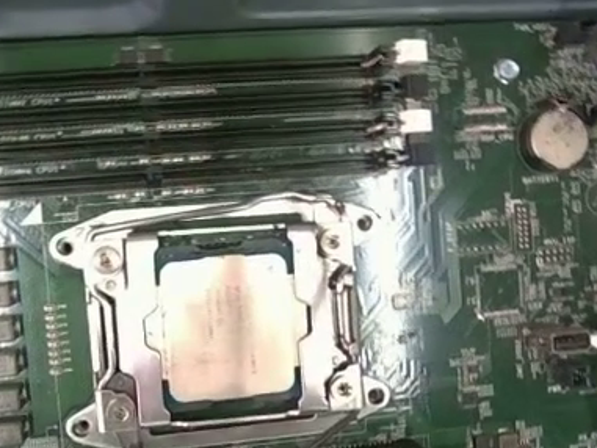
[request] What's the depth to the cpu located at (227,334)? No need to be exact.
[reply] around 19 centimetres
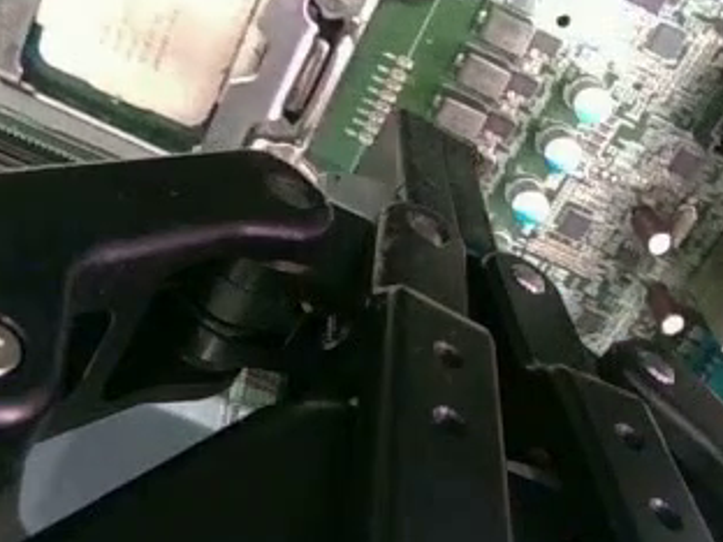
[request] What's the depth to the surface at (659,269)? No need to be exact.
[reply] around 22 centimetres
